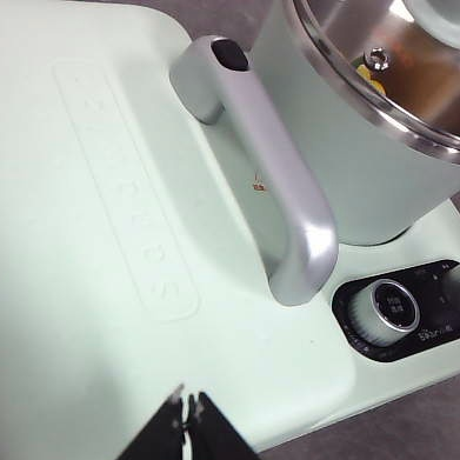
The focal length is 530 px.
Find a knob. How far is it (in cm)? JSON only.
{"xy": [384, 311], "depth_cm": 28.8}
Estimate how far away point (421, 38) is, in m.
0.28
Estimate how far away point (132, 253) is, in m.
0.23
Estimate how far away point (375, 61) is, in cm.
26.0
